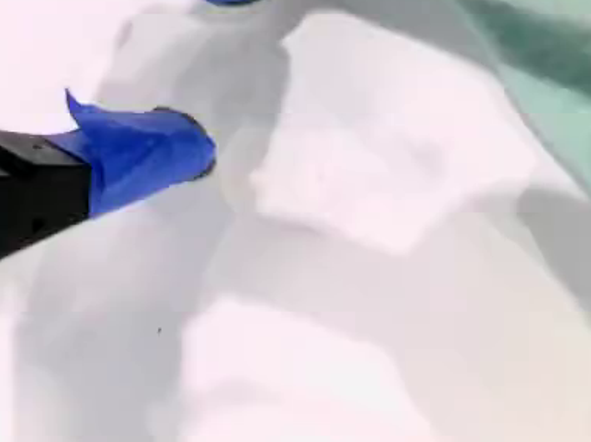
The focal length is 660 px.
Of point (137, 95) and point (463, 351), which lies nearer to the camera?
point (463, 351)
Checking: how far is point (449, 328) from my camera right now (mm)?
132
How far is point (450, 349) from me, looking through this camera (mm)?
132
